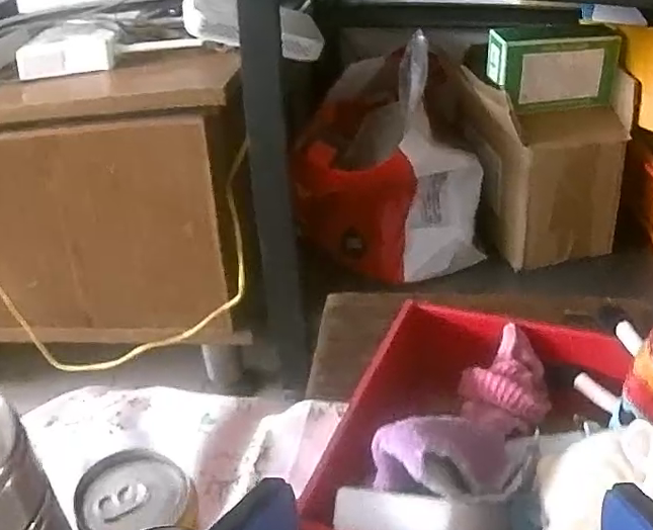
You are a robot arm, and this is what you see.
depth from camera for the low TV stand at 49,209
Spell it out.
Twenty-eight inches.

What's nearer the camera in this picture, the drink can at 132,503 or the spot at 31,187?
The drink can at 132,503.

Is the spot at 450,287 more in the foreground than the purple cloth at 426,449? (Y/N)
N.

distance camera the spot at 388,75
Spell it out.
Thirty-two inches.

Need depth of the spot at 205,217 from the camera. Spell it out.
Twenty-eight inches.

